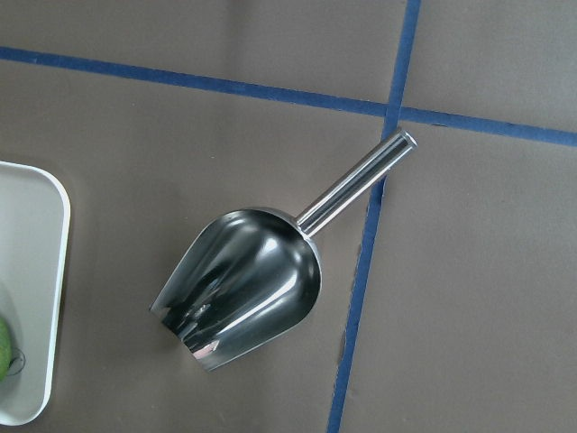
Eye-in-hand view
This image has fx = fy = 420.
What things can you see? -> I can see a metal scoop, part of a white tray and a green object in the tray, all on a tiled surface with blue lines.
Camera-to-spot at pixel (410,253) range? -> roughly 330 mm
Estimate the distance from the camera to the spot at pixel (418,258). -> roughly 330 mm
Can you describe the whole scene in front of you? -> A shiny metal scoop lies on a grey-brown tiled surface with blue lines between the tiles. At the left edge, part of a white tray with rounded corners is visible, with something green inside it.
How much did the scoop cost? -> I can't tell its price.
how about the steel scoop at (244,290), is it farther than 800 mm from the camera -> no
